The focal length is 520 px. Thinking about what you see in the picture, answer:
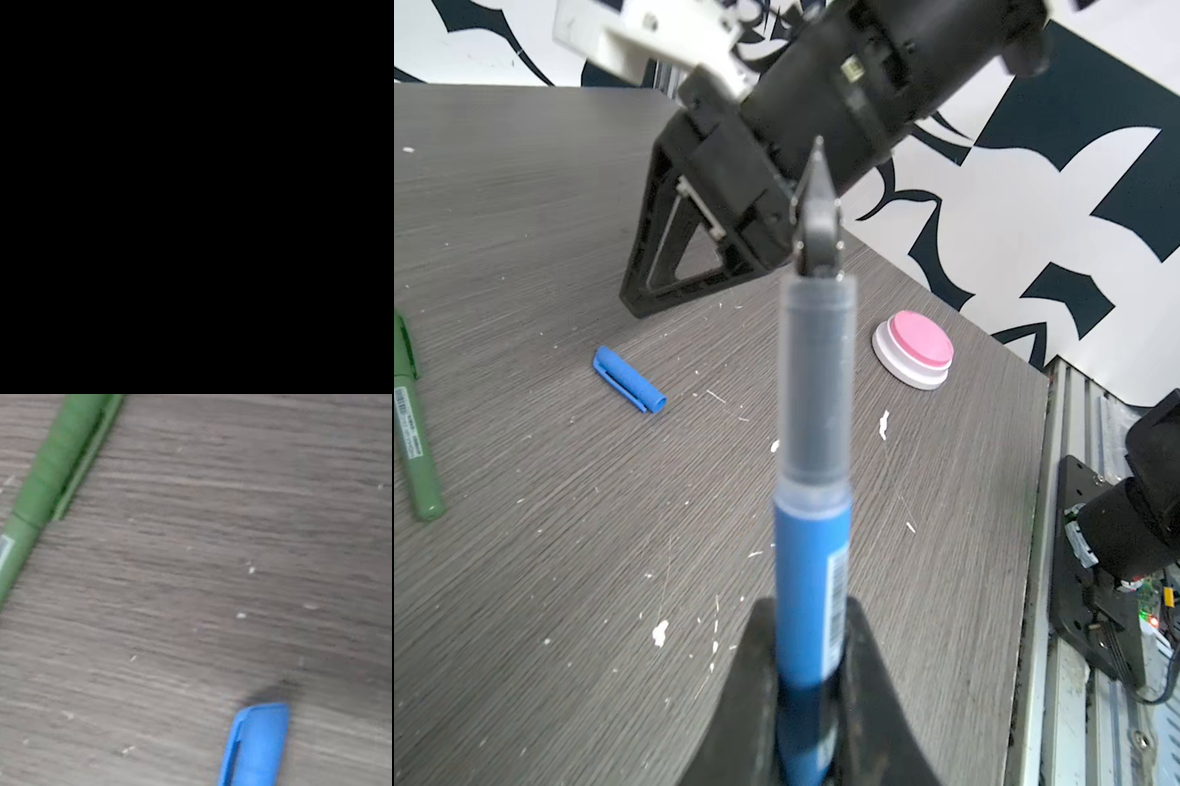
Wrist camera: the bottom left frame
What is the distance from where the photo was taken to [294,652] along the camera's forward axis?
0.570 ft

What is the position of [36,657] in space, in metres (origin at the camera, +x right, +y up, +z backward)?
(-0.062, -0.024, -0.188)

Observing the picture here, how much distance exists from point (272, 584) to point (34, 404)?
10.9cm

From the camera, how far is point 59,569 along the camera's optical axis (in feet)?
0.62

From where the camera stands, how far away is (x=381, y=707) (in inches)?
6.62

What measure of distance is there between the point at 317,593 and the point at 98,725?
86 millimetres

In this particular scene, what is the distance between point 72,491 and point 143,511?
0.03 meters

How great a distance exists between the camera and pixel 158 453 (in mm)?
187

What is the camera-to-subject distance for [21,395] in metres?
0.20

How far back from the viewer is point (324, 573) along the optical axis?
17.5cm

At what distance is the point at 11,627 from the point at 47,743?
4.4cm

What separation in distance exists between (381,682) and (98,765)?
0.10 metres

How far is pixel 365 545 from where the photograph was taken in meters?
0.17

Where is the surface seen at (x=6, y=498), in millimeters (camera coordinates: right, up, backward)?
(-74, 32, -196)

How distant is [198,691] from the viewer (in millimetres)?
177

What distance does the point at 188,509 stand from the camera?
7.23 inches

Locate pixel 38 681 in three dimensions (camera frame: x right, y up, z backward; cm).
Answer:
(-6.1, -3.3, -18.7)
